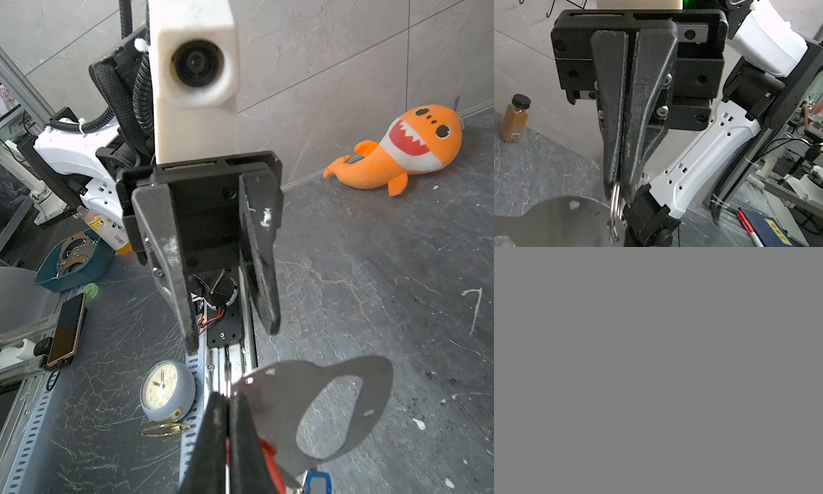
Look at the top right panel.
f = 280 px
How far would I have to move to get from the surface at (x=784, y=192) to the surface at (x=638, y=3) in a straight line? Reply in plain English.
126.4 cm
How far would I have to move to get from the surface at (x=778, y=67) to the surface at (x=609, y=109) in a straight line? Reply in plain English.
35.6 cm
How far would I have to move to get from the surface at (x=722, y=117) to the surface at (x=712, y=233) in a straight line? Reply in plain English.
40.4 cm
